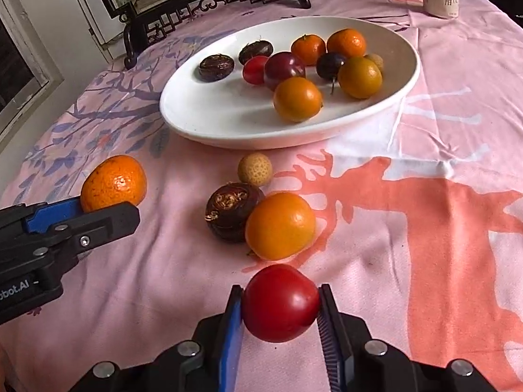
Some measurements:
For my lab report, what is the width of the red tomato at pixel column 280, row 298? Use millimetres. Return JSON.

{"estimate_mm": 28}

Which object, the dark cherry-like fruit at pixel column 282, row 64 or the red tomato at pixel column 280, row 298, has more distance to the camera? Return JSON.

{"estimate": "dark cherry-like fruit"}

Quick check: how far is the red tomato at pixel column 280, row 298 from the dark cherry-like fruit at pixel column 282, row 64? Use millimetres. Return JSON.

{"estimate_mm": 207}

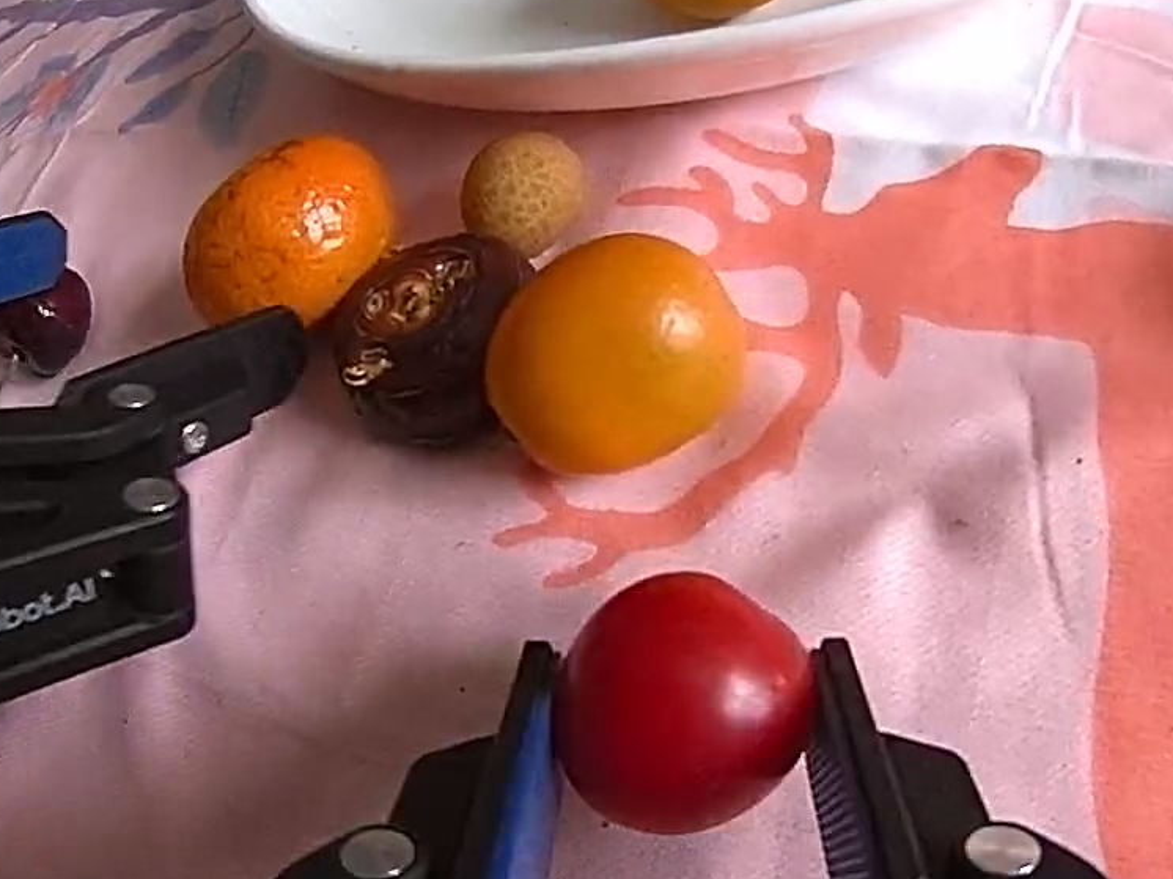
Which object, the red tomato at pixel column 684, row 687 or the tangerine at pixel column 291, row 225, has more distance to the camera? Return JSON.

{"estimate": "tangerine"}

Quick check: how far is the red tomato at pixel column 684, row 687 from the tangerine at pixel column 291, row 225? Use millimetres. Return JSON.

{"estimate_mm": 115}

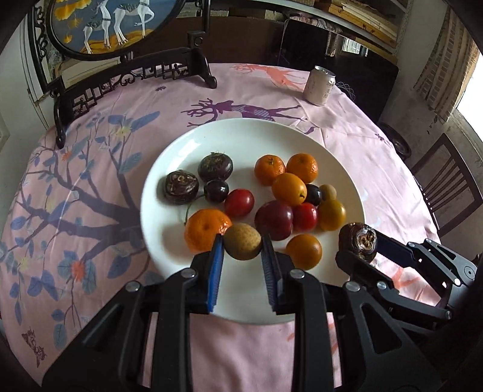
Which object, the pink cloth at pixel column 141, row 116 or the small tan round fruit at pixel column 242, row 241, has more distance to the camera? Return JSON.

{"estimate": "pink cloth"}

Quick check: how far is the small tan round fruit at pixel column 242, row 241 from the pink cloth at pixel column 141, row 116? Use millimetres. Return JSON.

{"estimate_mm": 309}

